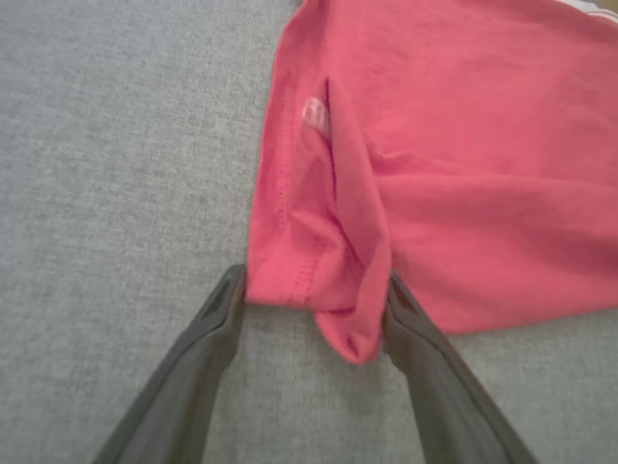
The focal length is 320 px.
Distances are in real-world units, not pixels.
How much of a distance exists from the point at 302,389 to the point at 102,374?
0.056 metres

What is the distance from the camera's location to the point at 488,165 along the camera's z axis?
0.140 meters

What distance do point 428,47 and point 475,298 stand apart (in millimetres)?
137

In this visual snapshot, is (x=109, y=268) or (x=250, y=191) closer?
(x=109, y=268)

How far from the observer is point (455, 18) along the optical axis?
0.633 feet

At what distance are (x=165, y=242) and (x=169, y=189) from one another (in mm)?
19

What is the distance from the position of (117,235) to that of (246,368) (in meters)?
0.056

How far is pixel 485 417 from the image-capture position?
57mm

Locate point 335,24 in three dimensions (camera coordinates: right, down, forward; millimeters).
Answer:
(12, -94, 145)

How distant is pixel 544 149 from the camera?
15.4 centimetres

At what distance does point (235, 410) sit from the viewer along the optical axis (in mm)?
87

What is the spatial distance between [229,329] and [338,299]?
33mm

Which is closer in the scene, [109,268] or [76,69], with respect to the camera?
[109,268]

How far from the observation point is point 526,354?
114mm

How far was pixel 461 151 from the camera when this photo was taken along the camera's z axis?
0.140m

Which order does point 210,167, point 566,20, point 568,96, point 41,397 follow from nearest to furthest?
point 41,397 → point 210,167 → point 568,96 → point 566,20

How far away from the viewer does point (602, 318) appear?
129 millimetres

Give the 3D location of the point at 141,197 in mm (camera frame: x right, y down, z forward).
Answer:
(-54, -11, 101)

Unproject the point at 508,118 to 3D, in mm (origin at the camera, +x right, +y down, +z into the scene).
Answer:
(100, -57, 158)

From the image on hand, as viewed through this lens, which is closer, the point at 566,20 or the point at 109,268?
the point at 109,268

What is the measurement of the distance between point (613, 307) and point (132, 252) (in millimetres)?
195

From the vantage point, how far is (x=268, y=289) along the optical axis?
0.095m

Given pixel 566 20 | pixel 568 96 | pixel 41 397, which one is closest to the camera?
pixel 41 397
